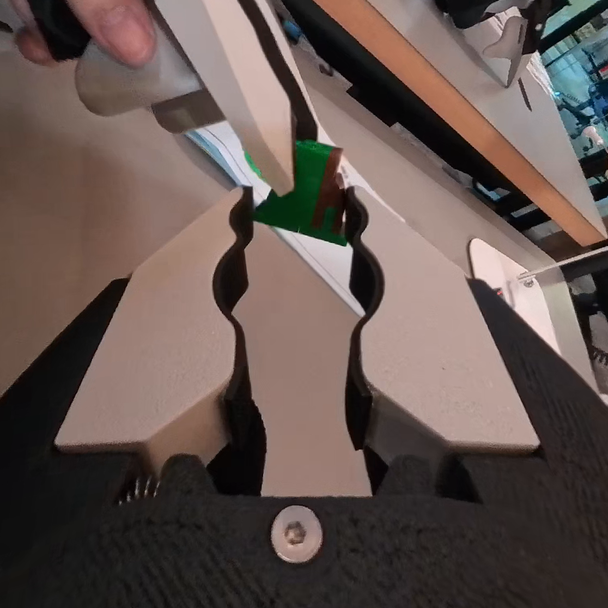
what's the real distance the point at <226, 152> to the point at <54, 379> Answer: 226 mm
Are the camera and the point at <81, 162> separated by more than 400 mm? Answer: no
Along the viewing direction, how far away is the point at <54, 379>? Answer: 76 mm
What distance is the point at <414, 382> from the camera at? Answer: 76 mm
